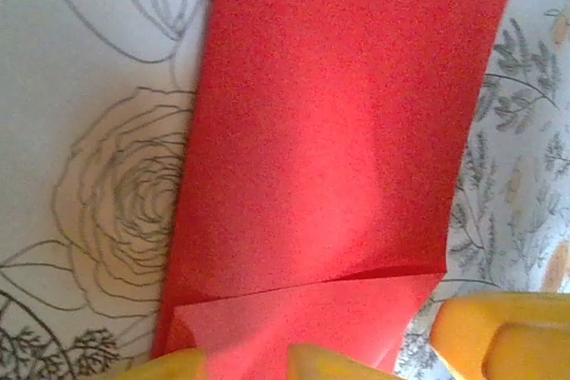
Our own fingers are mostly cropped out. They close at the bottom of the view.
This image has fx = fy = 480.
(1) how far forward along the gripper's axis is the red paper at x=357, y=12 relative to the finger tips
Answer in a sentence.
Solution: The approach depth from the fingertips to the red paper at x=357, y=12 is about 3.9 centimetres.
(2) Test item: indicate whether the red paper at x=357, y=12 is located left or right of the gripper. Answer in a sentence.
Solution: For alignment with the red paper at x=357, y=12, the direction of travel is right.
